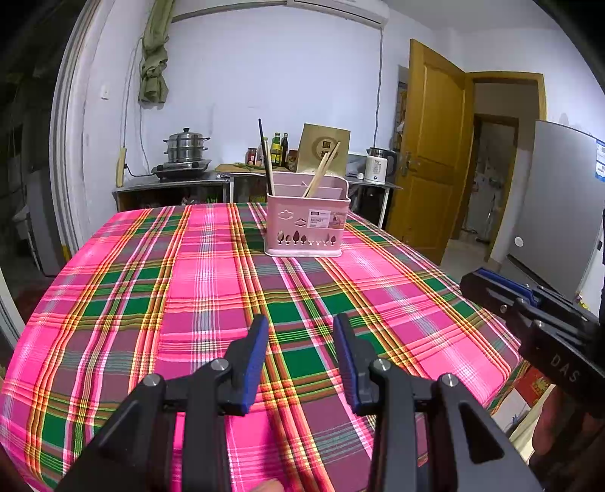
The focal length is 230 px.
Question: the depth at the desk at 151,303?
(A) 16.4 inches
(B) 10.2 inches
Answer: (B)

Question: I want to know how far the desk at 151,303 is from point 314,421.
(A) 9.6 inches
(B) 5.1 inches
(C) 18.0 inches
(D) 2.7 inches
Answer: (A)

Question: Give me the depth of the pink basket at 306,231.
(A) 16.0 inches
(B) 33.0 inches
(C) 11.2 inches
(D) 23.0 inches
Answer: (A)

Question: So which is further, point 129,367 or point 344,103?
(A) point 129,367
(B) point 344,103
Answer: (B)

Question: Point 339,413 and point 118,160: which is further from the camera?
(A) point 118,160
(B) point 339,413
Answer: (A)

